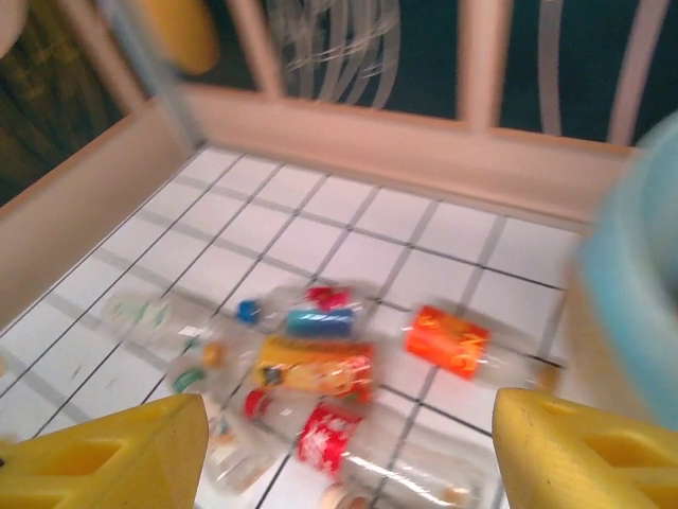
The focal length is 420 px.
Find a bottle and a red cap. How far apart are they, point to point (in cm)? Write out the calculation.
Bottle: at (346, 442), depth ≈ 37.6 cm
Red cap: at (257, 400), depth ≈ 43.5 cm
Gap across the image ≈ 9.3 cm
Depth gap = 43.5 - 37.6 = 5.9 cm
Total distance = √(gap across the image² + depth gap²) = √(9.3² + 5.9²) = 11.0 cm
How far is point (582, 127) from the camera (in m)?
0.489
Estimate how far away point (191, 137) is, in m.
0.898
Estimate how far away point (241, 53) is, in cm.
67.9
